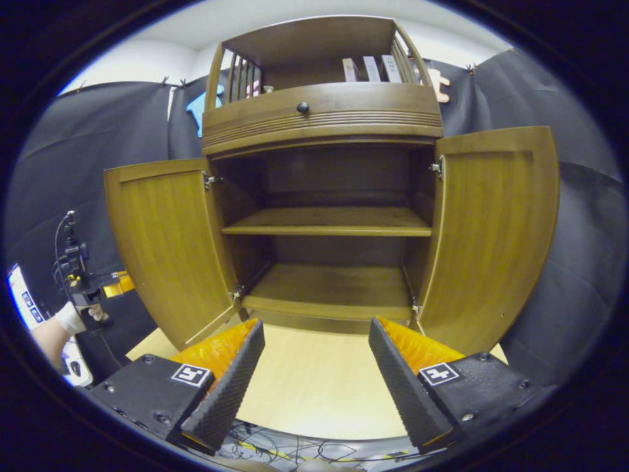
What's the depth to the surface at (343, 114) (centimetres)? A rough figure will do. about 36 cm
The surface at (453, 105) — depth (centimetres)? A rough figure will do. about 68 cm
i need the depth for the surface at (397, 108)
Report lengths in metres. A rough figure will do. about 0.33 m
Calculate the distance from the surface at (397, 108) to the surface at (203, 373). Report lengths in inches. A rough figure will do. about 20 in
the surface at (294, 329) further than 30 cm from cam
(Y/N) Y
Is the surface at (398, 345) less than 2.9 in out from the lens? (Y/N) N
